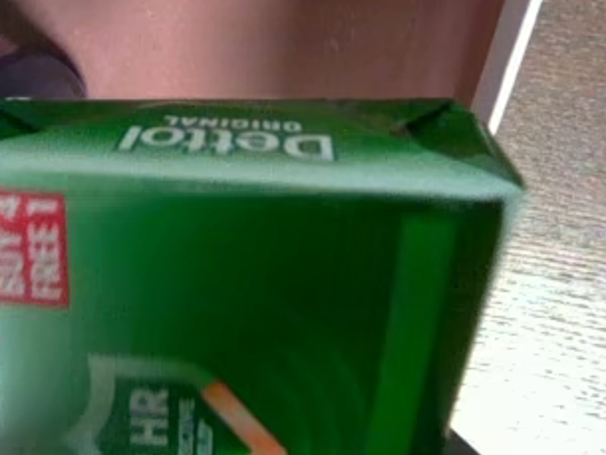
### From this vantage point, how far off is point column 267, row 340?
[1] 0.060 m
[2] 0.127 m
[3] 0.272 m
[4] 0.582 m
[1] 0.060 m

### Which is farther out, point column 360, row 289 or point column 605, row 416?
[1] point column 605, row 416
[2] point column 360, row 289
[1] point column 605, row 416

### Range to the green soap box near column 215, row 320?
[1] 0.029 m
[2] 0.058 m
[2] 0.058 m

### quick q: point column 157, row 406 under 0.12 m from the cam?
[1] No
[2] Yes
[2] Yes

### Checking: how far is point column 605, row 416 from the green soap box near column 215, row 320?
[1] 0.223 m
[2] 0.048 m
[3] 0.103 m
[1] 0.223 m

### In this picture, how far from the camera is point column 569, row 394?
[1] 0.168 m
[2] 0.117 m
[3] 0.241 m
[3] 0.241 m

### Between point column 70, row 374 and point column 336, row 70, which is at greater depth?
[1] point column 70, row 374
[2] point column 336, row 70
[2] point column 336, row 70

